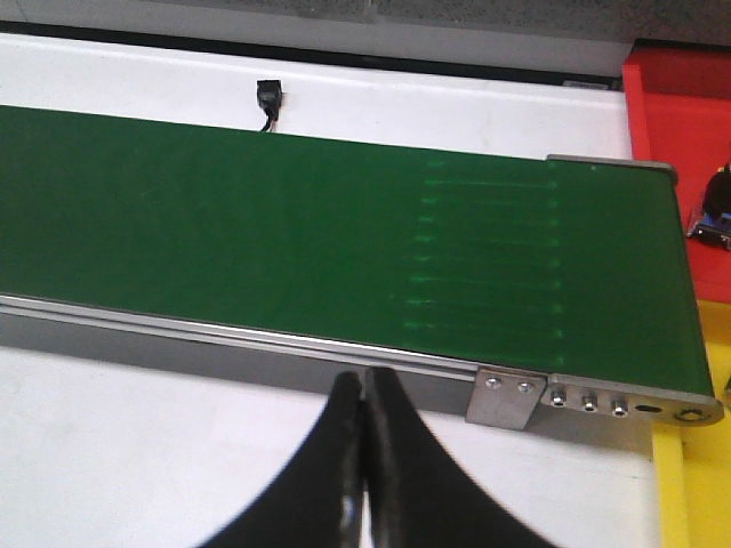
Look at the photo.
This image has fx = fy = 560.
**At what distance from the camera does the point at (79, 235) appear, in inches? Format: JSON**
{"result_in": 13.2}

**Is the point at (40, 180) nearer the camera than the point at (563, 138) is? Format: JSON**
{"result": true}

**What's the range from the camera to the point at (695, 208), in inches? Format: JSON**
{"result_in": 16.2}

